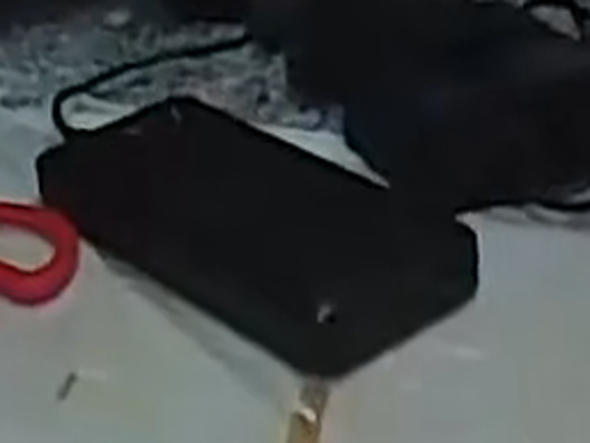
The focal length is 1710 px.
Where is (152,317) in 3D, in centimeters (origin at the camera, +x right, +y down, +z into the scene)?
(-4.7, 3.2, 56.3)

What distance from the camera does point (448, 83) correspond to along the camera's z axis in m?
0.633

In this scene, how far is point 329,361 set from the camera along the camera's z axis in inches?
20.87

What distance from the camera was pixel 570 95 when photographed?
63.7 centimetres

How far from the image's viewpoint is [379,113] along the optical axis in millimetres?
640

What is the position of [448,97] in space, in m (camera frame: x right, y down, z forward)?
(0.056, -0.045, 0.630)

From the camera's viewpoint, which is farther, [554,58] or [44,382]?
[554,58]

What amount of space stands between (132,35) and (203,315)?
247mm

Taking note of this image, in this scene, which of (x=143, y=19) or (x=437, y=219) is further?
(x=143, y=19)

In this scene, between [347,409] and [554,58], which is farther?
[554,58]

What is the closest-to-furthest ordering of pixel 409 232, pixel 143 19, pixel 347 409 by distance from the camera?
pixel 347 409, pixel 409 232, pixel 143 19

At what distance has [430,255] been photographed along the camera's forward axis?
55.9 centimetres

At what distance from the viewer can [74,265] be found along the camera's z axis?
23.11 inches

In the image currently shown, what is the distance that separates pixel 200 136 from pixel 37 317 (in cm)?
9.6

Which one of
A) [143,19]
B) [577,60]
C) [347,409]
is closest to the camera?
[347,409]

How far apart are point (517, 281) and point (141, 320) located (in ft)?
0.409

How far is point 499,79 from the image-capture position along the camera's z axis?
0.637 metres

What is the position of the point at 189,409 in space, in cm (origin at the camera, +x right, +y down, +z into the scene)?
(-3.2, 5.7, 52.2)

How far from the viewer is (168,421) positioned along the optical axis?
51.9 cm

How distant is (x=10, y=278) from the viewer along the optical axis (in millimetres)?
585

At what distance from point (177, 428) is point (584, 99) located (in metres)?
0.217

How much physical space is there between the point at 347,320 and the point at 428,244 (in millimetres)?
49
